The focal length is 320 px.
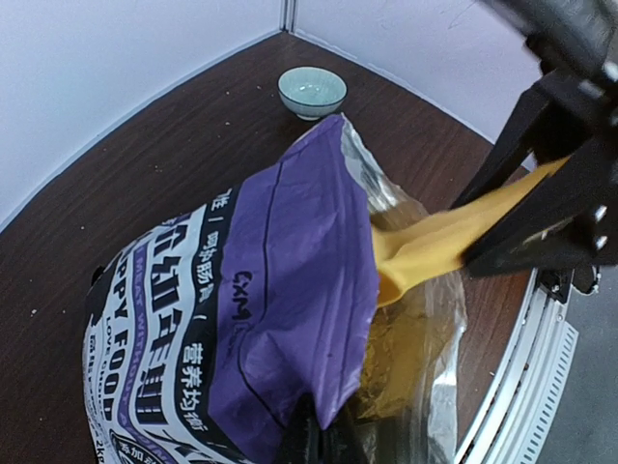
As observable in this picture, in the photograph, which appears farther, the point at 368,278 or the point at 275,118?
the point at 275,118

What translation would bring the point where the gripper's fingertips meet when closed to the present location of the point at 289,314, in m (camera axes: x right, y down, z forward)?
(-0.010, -0.030, 0.006)

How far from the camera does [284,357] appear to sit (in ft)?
0.292

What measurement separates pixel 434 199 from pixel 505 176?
1.174ft

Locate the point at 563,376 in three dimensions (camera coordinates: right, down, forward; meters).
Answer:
(0.365, 0.200, 0.357)

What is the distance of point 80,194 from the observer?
403mm

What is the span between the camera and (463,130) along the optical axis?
57.1 centimetres

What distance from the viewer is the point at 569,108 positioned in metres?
0.105

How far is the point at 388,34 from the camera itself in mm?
592

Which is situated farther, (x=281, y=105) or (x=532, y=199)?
(x=281, y=105)

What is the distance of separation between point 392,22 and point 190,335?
0.703m

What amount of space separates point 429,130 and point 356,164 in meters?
0.472

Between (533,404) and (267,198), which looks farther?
(533,404)

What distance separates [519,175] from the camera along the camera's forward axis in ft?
1.638

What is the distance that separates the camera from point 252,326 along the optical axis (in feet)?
0.344

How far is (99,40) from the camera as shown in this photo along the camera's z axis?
1.194 ft

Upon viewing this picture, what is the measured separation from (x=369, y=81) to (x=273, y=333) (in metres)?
0.633

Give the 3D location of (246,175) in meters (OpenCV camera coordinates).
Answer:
(-0.101, -0.095, 0.452)

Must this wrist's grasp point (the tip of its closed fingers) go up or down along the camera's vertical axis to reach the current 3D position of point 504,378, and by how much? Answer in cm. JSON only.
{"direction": "down", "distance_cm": 12.8}

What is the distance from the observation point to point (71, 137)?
1.401ft

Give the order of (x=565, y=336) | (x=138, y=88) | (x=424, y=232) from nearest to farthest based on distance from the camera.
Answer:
(x=424, y=232)
(x=565, y=336)
(x=138, y=88)

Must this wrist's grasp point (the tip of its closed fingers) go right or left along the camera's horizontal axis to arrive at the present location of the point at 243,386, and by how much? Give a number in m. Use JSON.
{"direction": "left", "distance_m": 0.023}

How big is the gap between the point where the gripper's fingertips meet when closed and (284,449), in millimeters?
31

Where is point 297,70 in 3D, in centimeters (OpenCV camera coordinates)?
(-3.3, -29.1, 49.9)

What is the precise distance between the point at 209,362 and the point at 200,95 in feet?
1.816

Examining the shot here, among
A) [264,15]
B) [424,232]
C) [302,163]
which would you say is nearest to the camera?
[424,232]

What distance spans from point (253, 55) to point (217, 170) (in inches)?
13.15
